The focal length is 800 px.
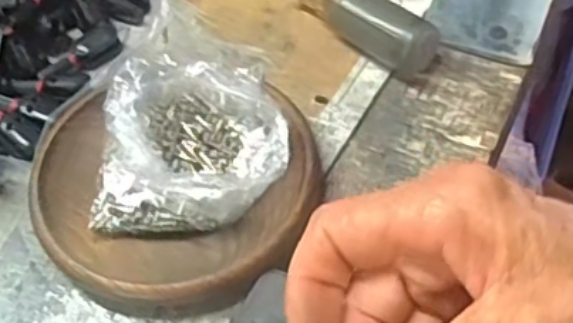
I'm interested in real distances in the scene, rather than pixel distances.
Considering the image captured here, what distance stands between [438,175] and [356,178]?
11.0cm

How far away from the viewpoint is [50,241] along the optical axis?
303 millimetres

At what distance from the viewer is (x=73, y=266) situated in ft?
0.971

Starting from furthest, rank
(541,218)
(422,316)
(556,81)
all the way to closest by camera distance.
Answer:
(556,81), (422,316), (541,218)

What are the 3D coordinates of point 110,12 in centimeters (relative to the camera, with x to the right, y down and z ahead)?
(-8.7, -7.4, 39.6)

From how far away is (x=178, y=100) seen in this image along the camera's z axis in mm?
338

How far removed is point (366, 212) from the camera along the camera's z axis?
9.24 inches

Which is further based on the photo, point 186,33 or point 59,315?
point 186,33

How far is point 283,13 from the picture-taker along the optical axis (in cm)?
39.7

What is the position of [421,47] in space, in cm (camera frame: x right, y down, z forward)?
(5.8, -4.9, 35.4)

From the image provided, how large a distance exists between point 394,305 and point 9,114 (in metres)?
0.197

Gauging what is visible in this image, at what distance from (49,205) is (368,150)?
13.6 centimetres

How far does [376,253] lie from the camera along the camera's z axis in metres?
0.234

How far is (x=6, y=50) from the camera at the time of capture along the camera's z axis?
372 millimetres

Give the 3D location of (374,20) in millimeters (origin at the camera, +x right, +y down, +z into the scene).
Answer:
(38, -62, 362)

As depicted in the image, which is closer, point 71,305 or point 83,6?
point 71,305

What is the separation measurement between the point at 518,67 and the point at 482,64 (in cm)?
1.5

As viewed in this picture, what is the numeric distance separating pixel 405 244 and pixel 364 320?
3.0 cm

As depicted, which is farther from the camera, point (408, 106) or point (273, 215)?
point (408, 106)

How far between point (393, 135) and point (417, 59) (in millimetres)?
35

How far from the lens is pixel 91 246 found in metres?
0.309

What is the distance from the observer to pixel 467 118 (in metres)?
0.354

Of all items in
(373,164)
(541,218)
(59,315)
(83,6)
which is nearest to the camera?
(541,218)
